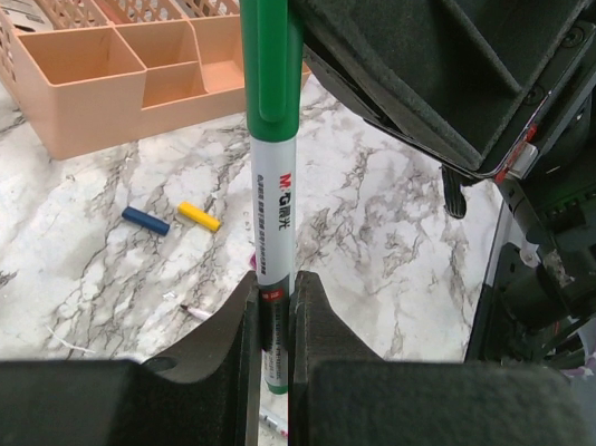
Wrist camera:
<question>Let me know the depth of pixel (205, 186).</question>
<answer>Around 18 inches.</answer>
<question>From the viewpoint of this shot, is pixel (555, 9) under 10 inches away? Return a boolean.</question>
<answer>true</answer>
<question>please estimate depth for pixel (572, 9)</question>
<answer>I'd say 5 inches.</answer>
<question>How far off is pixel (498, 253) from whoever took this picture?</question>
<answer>Looks like 23 inches.</answer>
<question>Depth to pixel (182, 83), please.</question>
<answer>About 19 inches.</answer>
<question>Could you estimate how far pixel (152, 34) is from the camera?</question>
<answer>That's 17 inches.</answer>
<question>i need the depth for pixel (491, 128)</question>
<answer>Close to 5 inches.</answer>
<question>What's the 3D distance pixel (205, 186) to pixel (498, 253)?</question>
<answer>Somewhere around 15 inches.</answer>
